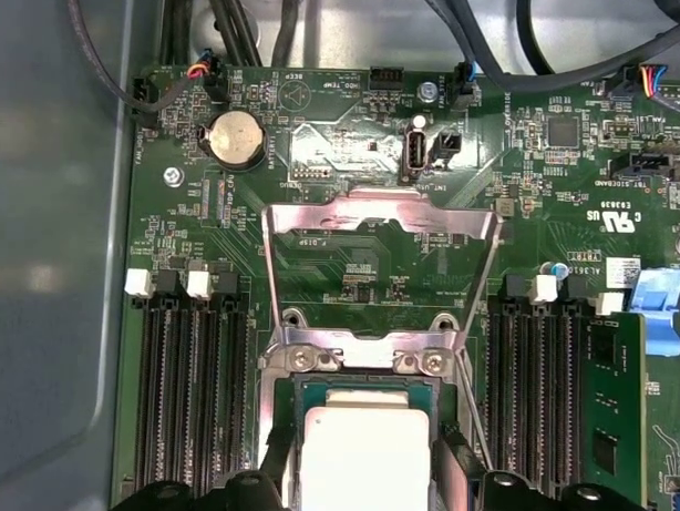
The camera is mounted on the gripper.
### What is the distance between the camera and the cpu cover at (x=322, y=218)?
About 16.2 centimeters.

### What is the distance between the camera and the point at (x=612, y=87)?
About 16.3 centimeters.

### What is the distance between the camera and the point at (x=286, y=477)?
About 12.1 centimeters.

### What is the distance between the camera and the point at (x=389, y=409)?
About 14.8 centimeters.

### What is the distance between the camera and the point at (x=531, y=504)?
About 9.3 centimeters.

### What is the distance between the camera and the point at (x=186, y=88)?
About 16.8 centimeters.

